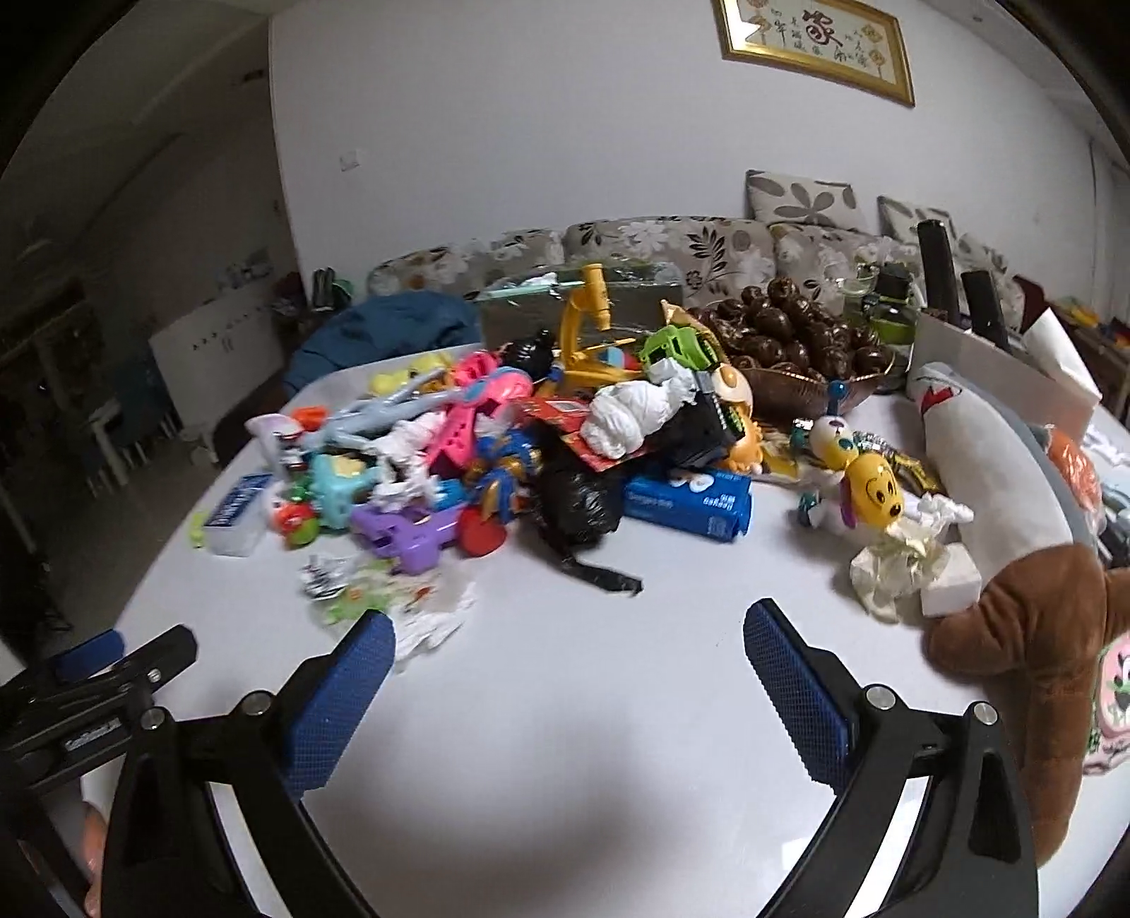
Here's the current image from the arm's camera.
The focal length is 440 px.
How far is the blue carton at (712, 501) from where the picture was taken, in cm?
25.5 cm.
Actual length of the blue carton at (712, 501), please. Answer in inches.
3.2 in.
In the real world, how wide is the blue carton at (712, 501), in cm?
3.9 cm.
